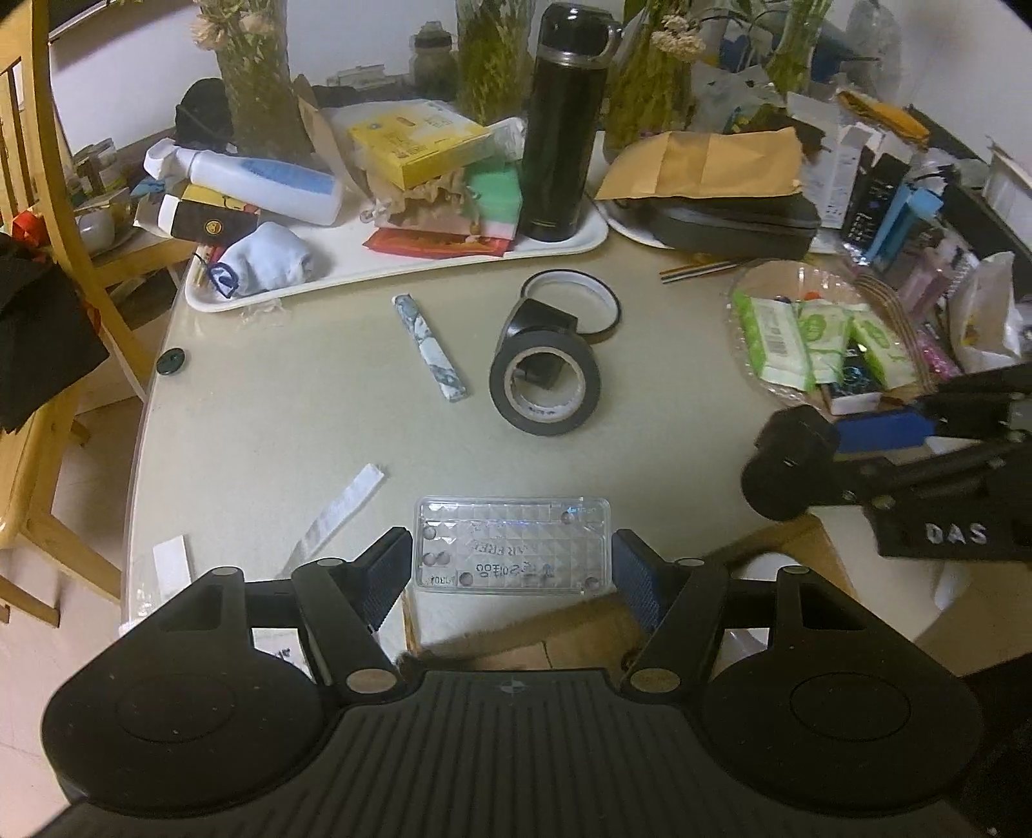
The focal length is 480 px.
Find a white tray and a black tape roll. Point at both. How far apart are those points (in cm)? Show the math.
White tray: pixel (342, 260), depth ≈ 41.6 cm
Black tape roll: pixel (539, 420), depth ≈ 31.7 cm
Gap across the image ≈ 23.7 cm
Depth gap = 41.6 − 31.7 = 9.9 cm
Distance = √(gap across the image² + depth gap²) = √(23.7² + 9.9²) = 25.7 cm
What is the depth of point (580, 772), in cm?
4.5
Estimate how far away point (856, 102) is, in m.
0.492
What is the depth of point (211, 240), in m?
0.390
